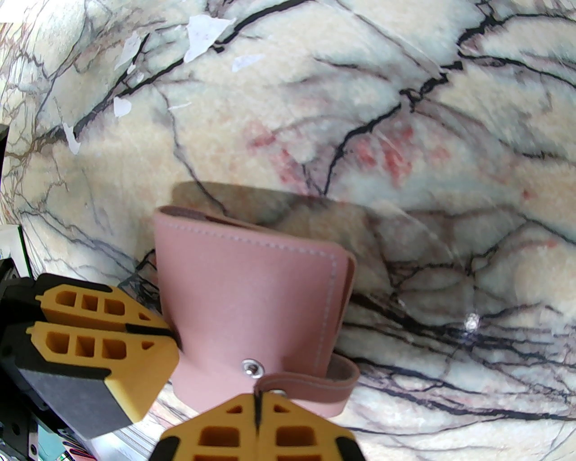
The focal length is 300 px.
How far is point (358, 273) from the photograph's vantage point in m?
0.09

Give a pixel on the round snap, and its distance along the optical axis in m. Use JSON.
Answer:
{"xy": [250, 368], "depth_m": 0.103}

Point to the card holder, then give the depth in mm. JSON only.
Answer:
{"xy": [242, 288], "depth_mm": 96}

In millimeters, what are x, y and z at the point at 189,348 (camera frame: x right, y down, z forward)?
(-30, 49, 119)

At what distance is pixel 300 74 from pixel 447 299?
8.6 centimetres

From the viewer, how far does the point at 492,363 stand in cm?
7.5

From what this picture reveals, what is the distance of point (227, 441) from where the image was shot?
6.8 cm

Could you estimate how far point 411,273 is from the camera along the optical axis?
8.5 cm

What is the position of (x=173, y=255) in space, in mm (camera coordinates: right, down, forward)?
(-32, 8, 108)

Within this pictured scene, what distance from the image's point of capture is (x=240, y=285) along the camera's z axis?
9.6 cm

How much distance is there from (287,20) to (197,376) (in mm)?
146

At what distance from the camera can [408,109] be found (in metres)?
0.07

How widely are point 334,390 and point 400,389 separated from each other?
0.03 meters

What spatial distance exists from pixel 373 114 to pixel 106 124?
127 millimetres

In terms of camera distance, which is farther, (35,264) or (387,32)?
(35,264)

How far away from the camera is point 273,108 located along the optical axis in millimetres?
93

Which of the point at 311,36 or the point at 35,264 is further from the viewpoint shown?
the point at 35,264

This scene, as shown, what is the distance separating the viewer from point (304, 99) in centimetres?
8.7

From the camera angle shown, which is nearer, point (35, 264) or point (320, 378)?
point (320, 378)
